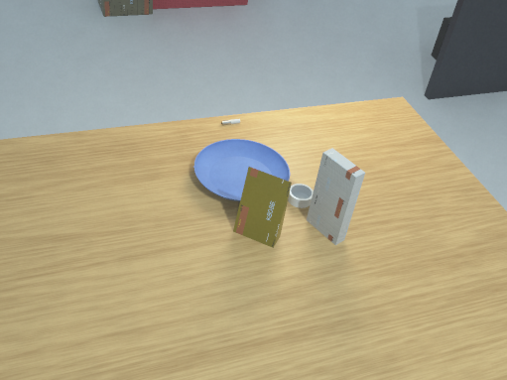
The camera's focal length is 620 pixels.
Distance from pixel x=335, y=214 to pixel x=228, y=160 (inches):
12 inches
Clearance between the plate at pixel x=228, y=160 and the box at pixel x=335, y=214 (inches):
3 inches
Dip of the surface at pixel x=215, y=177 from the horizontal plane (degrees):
0 deg
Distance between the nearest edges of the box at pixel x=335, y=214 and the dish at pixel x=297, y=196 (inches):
1 inch
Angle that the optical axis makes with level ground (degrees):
41 deg
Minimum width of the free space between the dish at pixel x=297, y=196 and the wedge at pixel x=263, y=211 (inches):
4 inches
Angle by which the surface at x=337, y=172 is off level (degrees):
89 deg
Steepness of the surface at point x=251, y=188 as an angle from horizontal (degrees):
76 deg
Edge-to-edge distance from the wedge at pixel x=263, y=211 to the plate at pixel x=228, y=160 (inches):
1 inch
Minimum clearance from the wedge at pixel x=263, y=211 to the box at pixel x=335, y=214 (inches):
3 inches
